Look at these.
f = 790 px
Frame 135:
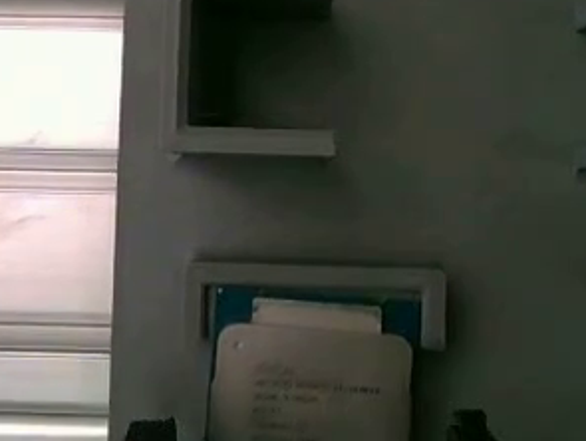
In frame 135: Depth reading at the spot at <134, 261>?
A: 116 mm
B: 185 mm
B
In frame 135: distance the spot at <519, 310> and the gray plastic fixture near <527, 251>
14 mm
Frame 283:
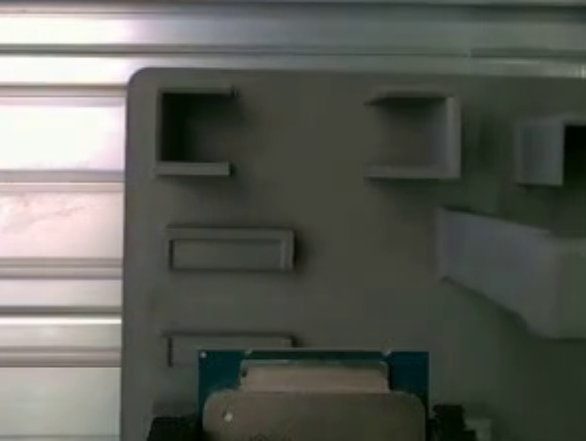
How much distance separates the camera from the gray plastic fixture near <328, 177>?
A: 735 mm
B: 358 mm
B
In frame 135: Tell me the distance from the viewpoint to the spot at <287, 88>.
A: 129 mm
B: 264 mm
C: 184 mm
C
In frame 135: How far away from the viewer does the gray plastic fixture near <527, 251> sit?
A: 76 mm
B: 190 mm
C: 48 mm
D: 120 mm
B
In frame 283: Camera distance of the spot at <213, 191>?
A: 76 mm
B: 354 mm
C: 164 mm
B
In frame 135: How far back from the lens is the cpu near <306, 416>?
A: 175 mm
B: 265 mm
A
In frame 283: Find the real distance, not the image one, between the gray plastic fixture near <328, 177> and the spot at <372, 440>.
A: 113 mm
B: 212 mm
B
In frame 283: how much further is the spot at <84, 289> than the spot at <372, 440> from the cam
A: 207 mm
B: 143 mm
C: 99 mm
A
